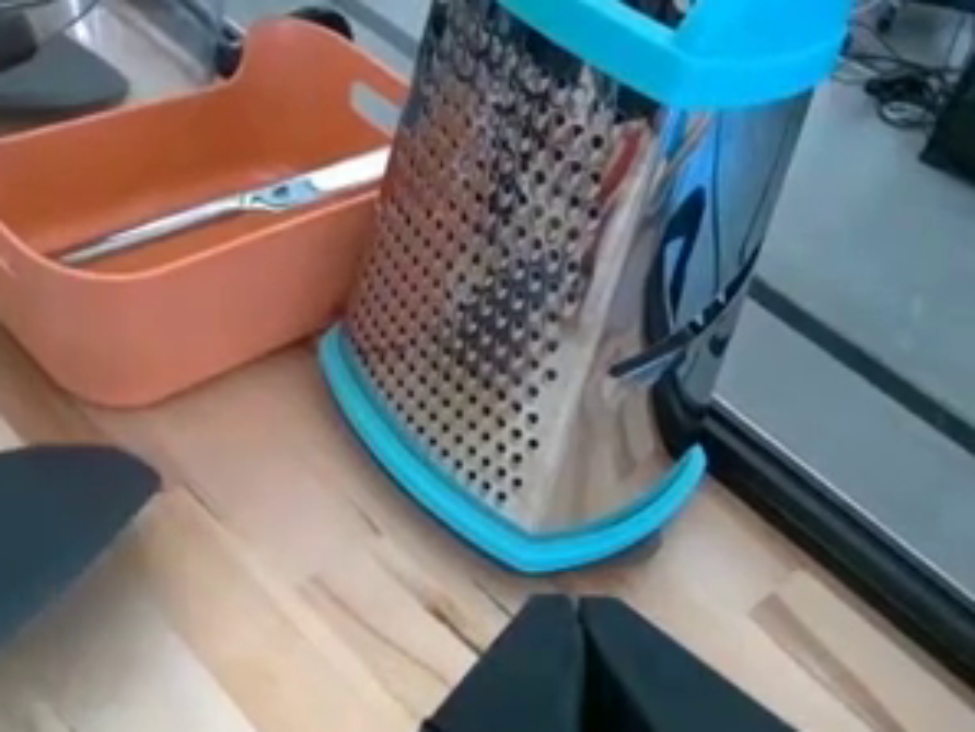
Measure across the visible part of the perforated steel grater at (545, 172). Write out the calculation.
Physical span ≈ 12.8 cm
Endpoints: (398, 129), (764, 236)
Apparent span = √((764 - 398)² + (236 - 129)²) = 381 px
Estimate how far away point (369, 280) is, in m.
0.414
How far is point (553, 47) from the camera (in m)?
0.301
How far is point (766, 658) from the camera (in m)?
0.407
